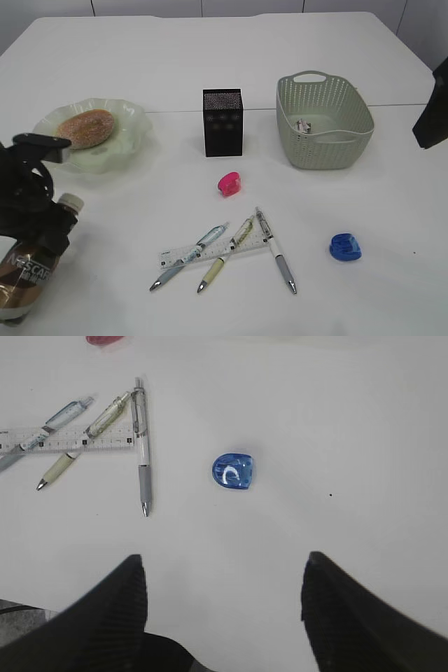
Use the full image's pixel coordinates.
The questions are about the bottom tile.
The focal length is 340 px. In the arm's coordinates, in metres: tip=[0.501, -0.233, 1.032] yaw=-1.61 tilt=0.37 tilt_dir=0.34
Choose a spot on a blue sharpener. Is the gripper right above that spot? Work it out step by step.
Blue sharpener: at (234, 472)
Where the gripper would land: (250, 495)
Error right in the picture ≈ -0.017 m
Error up in the picture ≈ 0.025 m
Picture right, in the arm's axes = (cos(yaw), sin(yaw)) = (cos(-1.61), sin(-1.61)) = (-0.039, -0.999)
Picture up, in the arm's axes = (-sin(yaw), cos(yaw)) = (0.999, -0.039)
Move = error right × picture right + error up × picture up = -0.017 × (-0.039, -0.999) + 0.025 × (0.999, -0.039) = (0.026, 0.016) m
Target = tip + move = (0.501, -0.233) + (0.026, 0.016) = (0.527, -0.217) m
Length of the move = √(0.026² + 0.016²) = 0.031 m
Lined up (within 0.02 m)? 0.031 ≥ 0.02, so no
